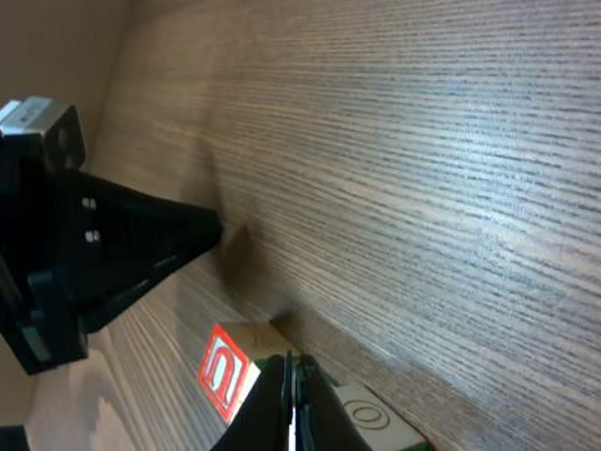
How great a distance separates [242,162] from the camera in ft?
0.763

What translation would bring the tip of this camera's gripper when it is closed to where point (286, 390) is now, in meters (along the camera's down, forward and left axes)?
(-0.002, -0.015, 0.001)

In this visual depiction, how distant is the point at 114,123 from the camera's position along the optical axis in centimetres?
42.0

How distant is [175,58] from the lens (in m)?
0.326

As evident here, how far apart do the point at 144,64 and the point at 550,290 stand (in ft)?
1.257

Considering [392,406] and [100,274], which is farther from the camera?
[100,274]

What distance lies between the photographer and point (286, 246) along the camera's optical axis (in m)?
0.195

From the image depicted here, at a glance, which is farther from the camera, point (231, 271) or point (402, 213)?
point (231, 271)

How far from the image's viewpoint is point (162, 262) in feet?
0.625

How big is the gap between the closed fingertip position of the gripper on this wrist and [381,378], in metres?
0.064

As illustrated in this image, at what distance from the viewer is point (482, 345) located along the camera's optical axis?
0.405 ft

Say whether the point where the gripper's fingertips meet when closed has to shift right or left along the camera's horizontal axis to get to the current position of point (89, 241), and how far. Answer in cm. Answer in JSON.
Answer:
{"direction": "left", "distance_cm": 8.7}

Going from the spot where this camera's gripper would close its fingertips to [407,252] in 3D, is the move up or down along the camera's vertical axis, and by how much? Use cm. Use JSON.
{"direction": "up", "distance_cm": 2.5}

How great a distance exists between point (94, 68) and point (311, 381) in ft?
1.581

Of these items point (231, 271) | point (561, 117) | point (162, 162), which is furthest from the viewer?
point (162, 162)

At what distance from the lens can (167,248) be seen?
19.1 cm

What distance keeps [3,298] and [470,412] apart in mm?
168

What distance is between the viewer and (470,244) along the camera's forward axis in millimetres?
131

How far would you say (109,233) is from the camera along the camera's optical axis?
0.609ft

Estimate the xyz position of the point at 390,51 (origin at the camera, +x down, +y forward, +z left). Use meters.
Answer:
(-0.071, 0.166, -0.037)

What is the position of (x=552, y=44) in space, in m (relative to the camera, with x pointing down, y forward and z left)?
(-0.054, 0.121, -0.075)

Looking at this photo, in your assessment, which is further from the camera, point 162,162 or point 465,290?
point 162,162

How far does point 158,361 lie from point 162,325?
0.079 ft

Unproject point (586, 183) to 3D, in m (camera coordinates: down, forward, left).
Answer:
(-0.011, 0.110, -0.077)

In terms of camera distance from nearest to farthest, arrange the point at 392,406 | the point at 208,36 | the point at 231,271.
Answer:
the point at 392,406, the point at 231,271, the point at 208,36

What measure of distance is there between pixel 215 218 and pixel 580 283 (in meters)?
0.158

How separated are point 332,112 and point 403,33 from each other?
0.043 metres
